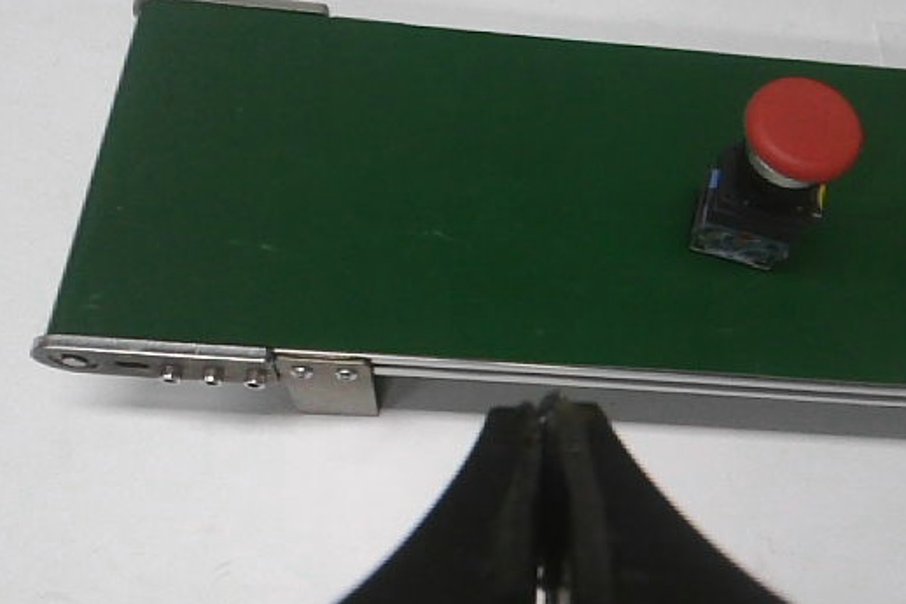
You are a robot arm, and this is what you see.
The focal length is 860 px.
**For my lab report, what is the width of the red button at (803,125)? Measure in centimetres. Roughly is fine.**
I'd put it at 4 centimetres.

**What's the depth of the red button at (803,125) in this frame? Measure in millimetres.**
About 279 millimetres from the camera.

